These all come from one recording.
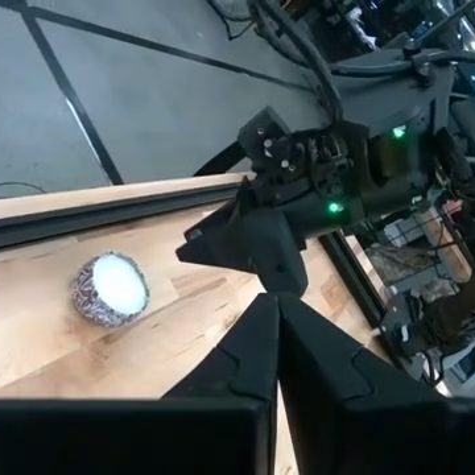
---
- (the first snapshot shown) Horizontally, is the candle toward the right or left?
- Left.
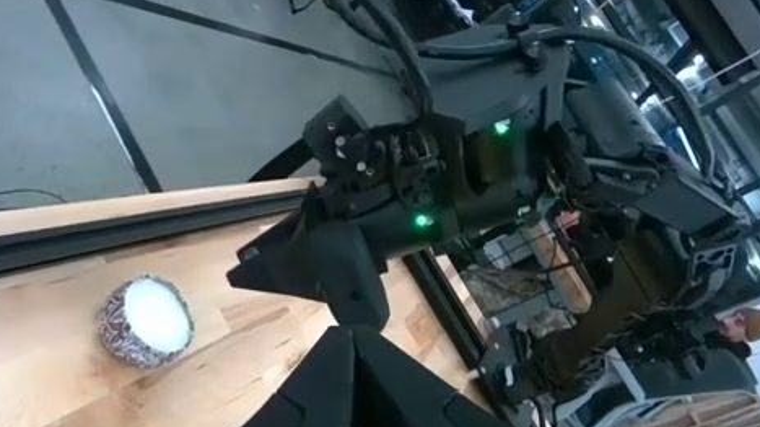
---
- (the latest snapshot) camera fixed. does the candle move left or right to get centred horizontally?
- Right.
